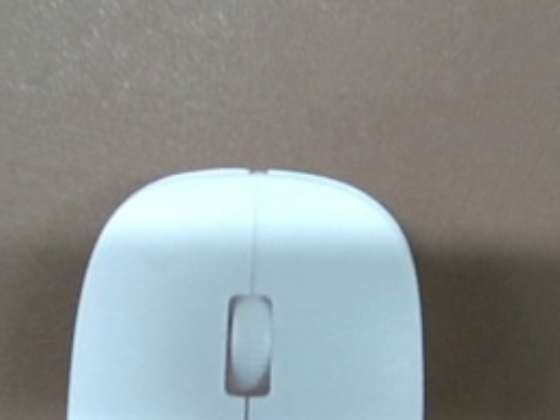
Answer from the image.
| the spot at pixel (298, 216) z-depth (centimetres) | 14.3 |
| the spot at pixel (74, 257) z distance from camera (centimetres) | 15.5 |
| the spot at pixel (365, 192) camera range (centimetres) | 15.5 |
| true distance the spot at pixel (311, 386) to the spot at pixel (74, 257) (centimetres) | 5.1 |
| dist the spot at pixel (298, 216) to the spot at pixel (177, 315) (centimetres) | 2.6 |
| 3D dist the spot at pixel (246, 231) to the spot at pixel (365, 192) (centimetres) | 2.6 |
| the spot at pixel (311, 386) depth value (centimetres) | 13.7 |
